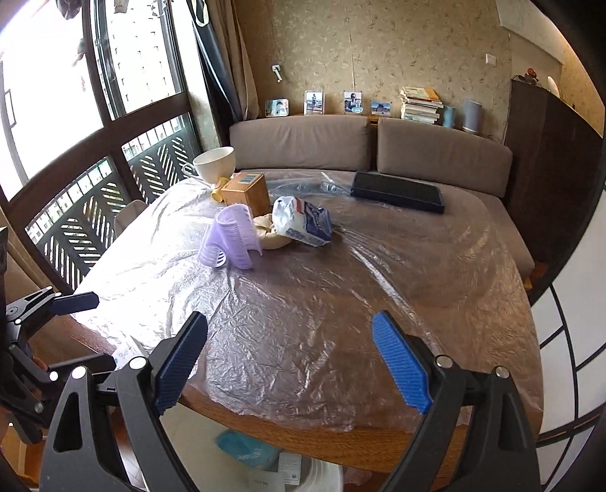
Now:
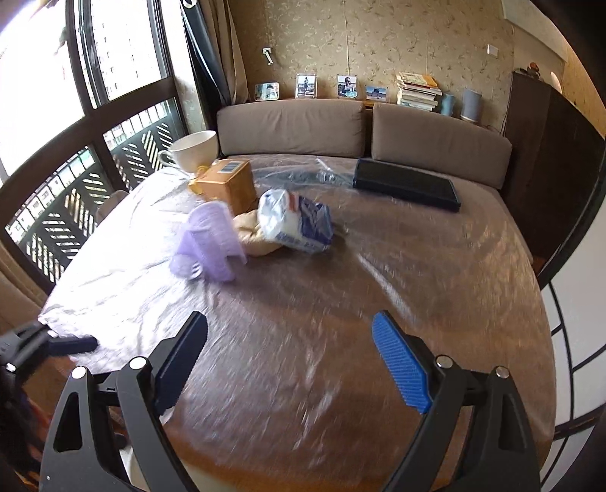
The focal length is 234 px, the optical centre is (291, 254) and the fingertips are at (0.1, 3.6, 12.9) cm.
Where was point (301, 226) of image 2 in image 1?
[306, 225]
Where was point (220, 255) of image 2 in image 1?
[242, 247]
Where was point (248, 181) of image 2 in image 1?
[263, 191]
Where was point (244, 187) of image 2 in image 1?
[260, 196]
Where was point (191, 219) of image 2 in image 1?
[219, 217]
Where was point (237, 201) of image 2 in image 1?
[254, 207]
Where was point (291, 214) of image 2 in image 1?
[298, 215]
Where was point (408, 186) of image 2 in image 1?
[399, 193]
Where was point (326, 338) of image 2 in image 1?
[324, 310]
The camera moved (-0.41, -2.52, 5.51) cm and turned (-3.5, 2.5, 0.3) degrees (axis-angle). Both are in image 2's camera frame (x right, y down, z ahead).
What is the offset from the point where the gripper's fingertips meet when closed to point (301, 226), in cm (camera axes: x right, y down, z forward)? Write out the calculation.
In image 1: (306, 225)
Lens distortion: small
Without the rotation = (306, 225) rotated by (3.5, -2.5, -0.3) degrees = (296, 210)
Parallax in y = 210 - 226 = -16 px
Pixels from centre = 210 - 254 = -44 px
Depth = (focal length * move down - pixels from centre * move ahead) / parallax = (234 * (-2.52) - (-44) * 5.51) / (-16) = (-589.68 - (-242.44)) / (-16) = -347.24 / (-16) = 21.7 cm
Right of the camera = (x - centre x) * depth / focal length = (301 - 291) * 21.7 / 234 = 0.9 cm
Down from the camera = (y - centre y) * depth / focal length = (226 - 254) * 21.7 / 234 = -2.6 cm
From the fingertips = (right, down, depth) - fingertips = (0.9, -2.6, 21.7) - (0.1, 3.6, 12.9) = (0.8, -6.2, 8.8) cm
Between the fingers? no
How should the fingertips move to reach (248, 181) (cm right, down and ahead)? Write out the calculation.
In image 1: (263, 191)
Lens distortion: small
Without the rotation = (263, 191) rotated by (3.5, -2.5, -0.3) degrees = (252, 175)
Parallax in y = 175 - 181 = -6 px, too small to triangulate
Depth by eye: about 27.9 cm
Right of the camera: about -5.3 cm
Down from the camera: about -9.1 cm
From the fingertips = (right, down, depth) - fingertips = (-5.3, -9.1, 27.9) - (0.1, 3.6, 12.9) = (-5.4, -12.7, 15.0) cm
Between the fingers? no
